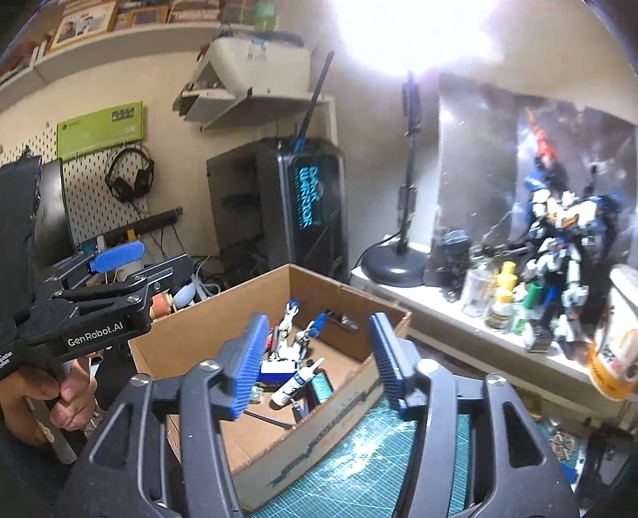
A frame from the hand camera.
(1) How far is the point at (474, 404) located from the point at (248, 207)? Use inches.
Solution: 24 inches
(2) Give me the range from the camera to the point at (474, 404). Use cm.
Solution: 6 centimetres
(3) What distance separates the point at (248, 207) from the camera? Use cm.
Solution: 59 centimetres
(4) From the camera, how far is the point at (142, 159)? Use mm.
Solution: 691 millimetres
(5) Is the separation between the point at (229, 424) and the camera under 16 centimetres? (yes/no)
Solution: no
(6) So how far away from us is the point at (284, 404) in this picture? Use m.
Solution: 0.35 metres
